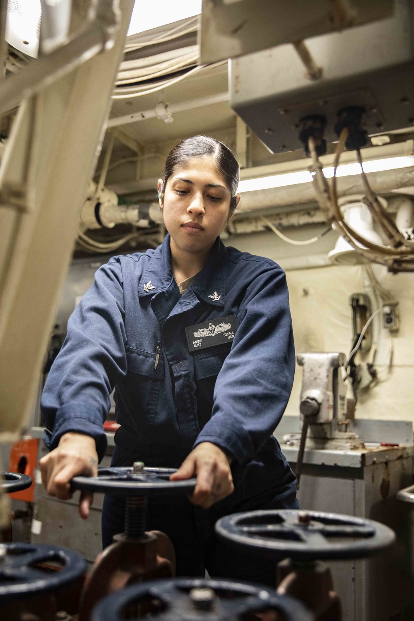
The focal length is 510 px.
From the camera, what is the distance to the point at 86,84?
28.1 inches

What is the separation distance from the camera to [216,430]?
2.99 feet

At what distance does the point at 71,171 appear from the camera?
2.27 feet

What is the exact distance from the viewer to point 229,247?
145cm

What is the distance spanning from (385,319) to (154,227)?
169 centimetres

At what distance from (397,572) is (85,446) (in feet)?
6.91

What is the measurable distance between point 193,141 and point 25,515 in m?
1.21

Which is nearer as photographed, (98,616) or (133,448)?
(98,616)

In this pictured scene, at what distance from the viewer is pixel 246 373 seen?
1033 mm

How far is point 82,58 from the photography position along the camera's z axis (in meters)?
0.60

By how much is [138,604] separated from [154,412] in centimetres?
47

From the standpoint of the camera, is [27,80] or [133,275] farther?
[133,275]

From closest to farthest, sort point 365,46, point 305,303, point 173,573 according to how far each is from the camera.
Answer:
point 365,46
point 173,573
point 305,303

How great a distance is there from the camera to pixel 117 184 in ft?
12.6

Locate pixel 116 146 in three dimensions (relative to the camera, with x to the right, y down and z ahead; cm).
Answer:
(-72, -130, 409)

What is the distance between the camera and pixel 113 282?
4.34 ft

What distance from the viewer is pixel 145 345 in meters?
1.26

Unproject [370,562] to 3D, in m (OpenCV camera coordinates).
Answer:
(0.69, 1.06, 2.17)

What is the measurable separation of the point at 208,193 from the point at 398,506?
6.45ft

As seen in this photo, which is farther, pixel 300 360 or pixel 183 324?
pixel 300 360

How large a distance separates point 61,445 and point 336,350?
2701 mm

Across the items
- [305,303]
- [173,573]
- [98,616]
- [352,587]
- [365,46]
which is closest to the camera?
[98,616]

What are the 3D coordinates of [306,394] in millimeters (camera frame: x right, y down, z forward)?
(465, 393, 2414)
